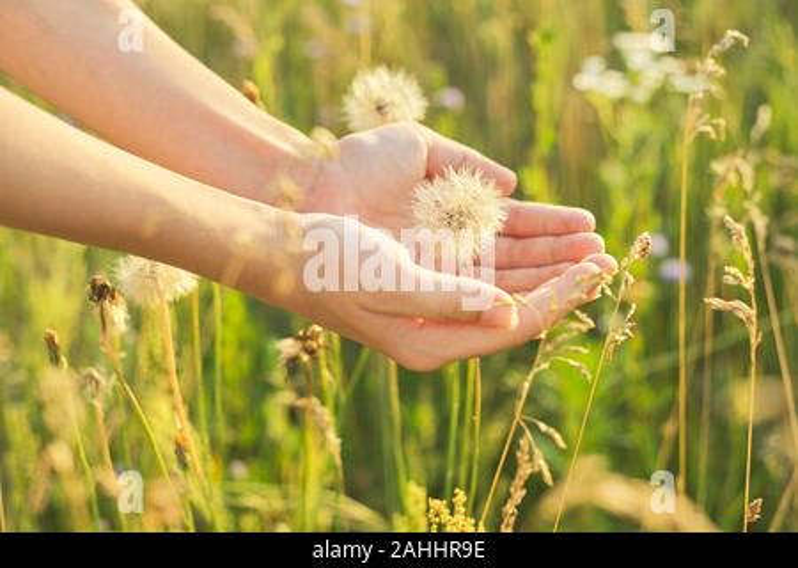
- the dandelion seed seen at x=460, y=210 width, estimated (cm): 5
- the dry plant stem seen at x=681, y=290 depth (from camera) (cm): 105
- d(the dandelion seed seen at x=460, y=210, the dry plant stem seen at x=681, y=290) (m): 0.14
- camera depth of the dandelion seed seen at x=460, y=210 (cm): 102
